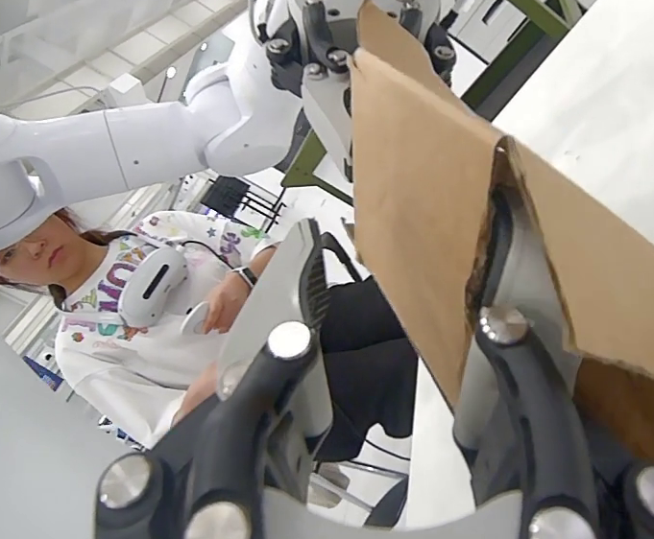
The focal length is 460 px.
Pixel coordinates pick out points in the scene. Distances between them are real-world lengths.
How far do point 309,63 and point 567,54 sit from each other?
39.6 cm

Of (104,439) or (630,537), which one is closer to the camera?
(630,537)

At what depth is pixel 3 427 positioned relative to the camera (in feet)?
1.332

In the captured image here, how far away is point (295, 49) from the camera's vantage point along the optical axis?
0.667 feet

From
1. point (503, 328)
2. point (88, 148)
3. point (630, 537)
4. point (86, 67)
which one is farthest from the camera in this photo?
point (86, 67)

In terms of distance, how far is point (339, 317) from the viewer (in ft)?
2.982

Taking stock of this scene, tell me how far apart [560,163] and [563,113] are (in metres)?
0.069

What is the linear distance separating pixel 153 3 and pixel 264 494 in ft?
23.220

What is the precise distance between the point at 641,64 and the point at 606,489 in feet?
1.299

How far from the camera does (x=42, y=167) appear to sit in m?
0.488

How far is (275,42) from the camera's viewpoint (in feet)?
0.649

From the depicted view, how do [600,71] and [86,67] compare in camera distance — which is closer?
[600,71]

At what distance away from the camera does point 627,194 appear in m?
0.290

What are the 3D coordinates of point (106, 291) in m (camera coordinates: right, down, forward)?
(-0.406, 0.034, 0.931)

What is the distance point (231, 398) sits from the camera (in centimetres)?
8.2

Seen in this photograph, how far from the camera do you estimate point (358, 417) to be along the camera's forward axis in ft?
2.730

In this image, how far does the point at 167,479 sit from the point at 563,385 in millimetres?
63

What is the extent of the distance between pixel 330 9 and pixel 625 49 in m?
0.321

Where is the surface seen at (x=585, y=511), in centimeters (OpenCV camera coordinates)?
(3.5, 3.4, 5.9)

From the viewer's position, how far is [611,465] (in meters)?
0.068

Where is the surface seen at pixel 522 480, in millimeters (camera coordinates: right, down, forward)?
(28, 31, 65)

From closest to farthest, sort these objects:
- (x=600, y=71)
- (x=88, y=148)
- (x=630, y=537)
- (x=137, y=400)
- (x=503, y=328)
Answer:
(x=630, y=537) → (x=503, y=328) → (x=600, y=71) → (x=88, y=148) → (x=137, y=400)
